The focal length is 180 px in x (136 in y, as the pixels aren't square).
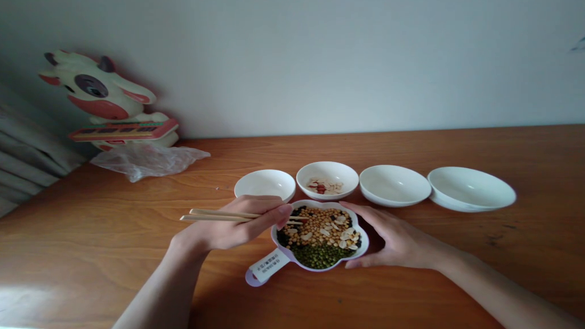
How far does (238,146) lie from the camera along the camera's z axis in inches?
21.98

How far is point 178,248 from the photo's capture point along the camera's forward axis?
0.18 metres

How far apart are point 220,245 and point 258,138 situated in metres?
0.48

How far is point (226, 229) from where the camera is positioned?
0.18 metres

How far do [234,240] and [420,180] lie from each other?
338 mm

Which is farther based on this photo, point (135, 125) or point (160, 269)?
point (135, 125)

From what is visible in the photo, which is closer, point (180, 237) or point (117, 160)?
point (180, 237)

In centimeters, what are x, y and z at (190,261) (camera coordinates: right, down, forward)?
(-11.2, 14.1, 17.4)

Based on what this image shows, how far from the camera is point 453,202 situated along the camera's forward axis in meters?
0.29

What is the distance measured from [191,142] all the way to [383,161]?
0.60m

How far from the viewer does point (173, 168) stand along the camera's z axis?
46.2 centimetres

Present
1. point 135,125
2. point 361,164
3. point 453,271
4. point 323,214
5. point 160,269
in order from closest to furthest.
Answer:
point 160,269
point 453,271
point 323,214
point 361,164
point 135,125

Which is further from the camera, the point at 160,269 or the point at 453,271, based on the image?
the point at 453,271

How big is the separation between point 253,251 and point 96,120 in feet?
2.28

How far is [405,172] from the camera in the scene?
345 mm

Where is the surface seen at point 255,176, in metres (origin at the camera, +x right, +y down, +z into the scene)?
(-0.074, 0.032, 0.349)

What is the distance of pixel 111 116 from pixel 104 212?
36.2cm

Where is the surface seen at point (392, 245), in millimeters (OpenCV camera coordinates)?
(139, 150, 234)

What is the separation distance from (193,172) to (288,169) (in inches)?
10.04

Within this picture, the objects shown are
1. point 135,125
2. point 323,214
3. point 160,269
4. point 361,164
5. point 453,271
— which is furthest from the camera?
point 135,125

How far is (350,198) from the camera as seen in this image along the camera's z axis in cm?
35.3

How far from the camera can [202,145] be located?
0.58m

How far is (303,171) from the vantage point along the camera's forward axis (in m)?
0.37
